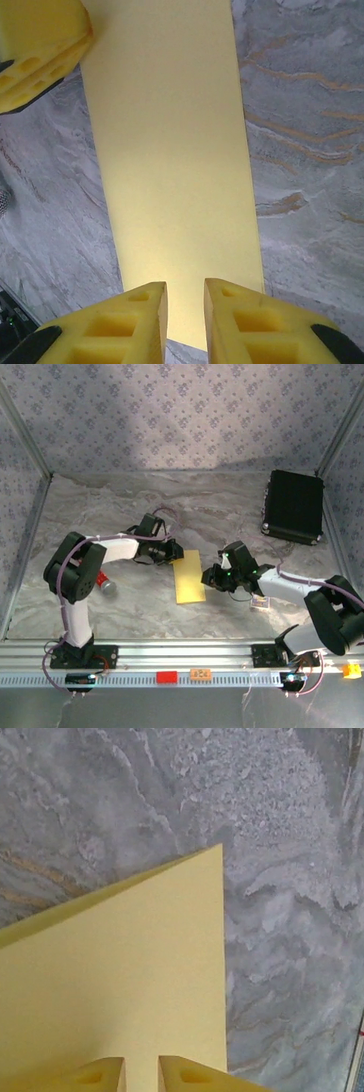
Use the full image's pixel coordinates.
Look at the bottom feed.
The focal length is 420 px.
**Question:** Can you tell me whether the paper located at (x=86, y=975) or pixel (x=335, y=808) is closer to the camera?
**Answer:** The paper located at (x=86, y=975).

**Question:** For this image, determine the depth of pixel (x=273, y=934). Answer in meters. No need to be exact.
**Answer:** 0.17 meters.

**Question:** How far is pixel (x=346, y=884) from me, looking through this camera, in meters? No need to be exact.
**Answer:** 0.22 meters.

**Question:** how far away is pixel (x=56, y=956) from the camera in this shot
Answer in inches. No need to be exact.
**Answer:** 3 inches.

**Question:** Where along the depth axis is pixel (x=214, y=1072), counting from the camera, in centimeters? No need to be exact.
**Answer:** 8 centimeters.

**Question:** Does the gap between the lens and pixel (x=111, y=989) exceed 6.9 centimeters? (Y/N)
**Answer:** Y.

